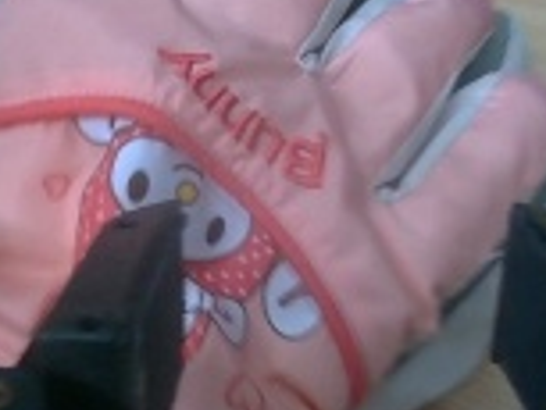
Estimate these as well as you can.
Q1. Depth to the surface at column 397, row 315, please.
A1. 135 mm

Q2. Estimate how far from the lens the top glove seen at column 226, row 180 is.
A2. 126 mm

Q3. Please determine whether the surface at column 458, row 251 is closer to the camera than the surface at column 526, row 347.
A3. No

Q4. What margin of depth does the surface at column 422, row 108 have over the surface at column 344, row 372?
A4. 25 mm

